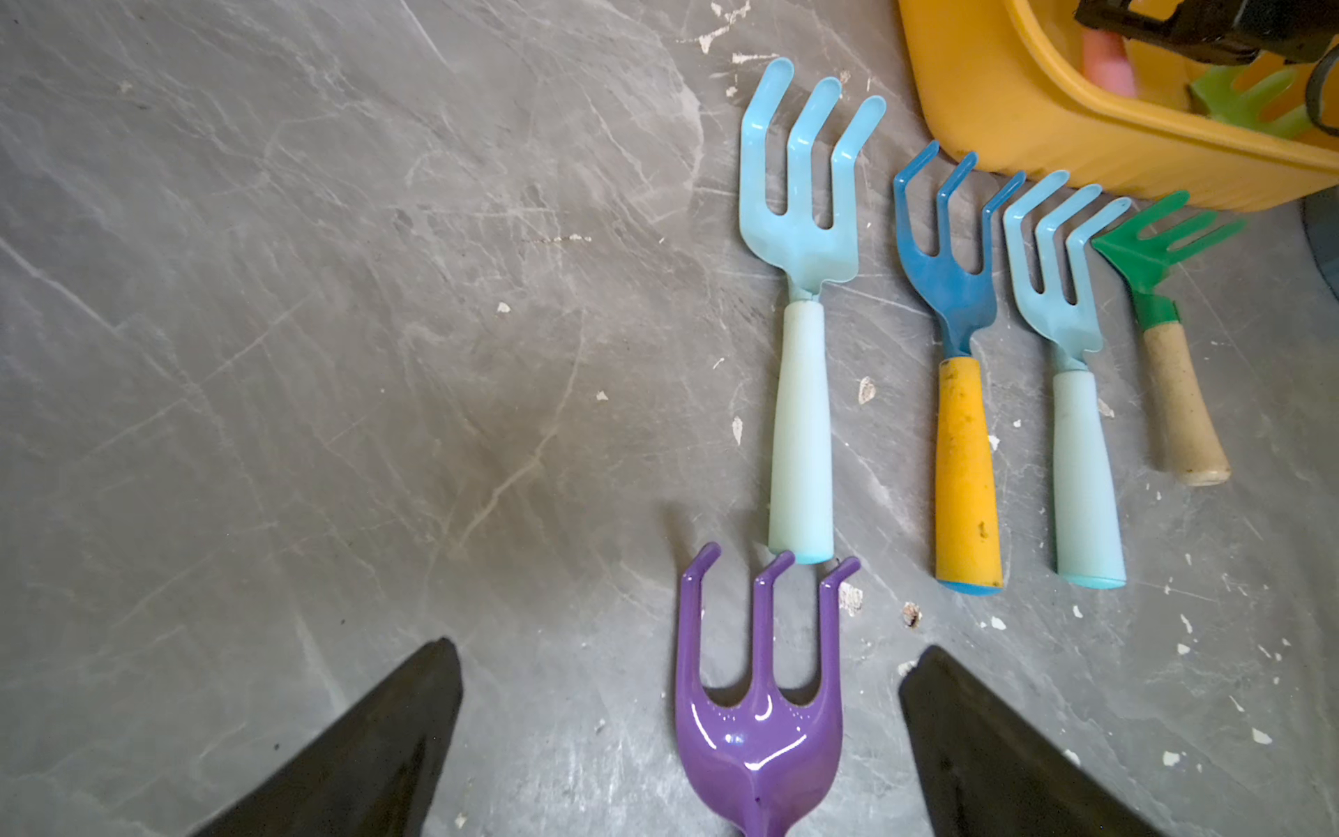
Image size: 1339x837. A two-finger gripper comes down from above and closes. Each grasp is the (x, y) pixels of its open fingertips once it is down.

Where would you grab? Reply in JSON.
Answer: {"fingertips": [[715, 198], [868, 214]]}

